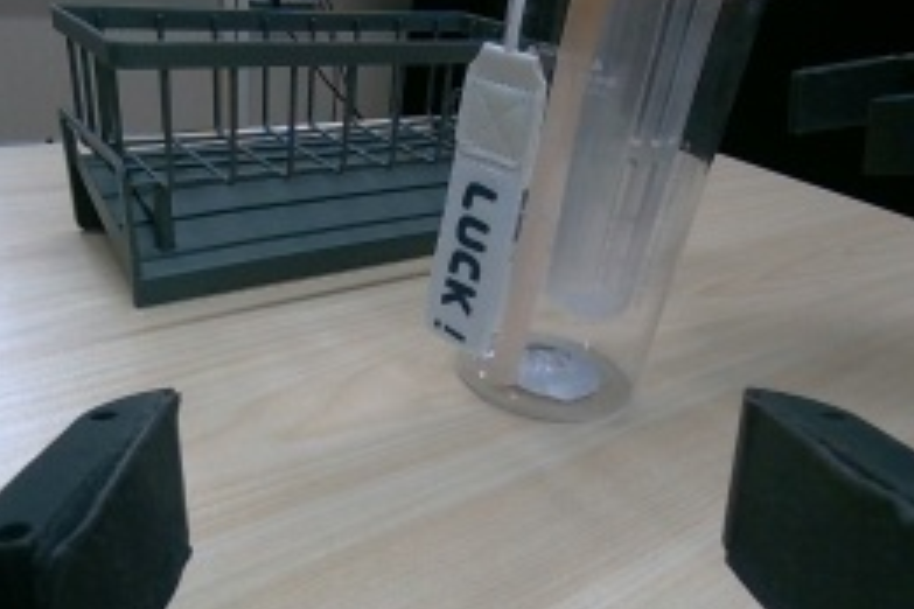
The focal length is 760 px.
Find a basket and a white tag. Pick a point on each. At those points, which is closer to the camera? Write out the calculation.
Basket: pixel (267, 176), depth ≈ 39.6 cm
White tag: pixel (502, 113), depth ≈ 23.0 cm
Depths: 23.0 < 39.6
Closer: white tag
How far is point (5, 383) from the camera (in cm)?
26.6
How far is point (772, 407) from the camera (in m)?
0.091
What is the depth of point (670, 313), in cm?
37.3
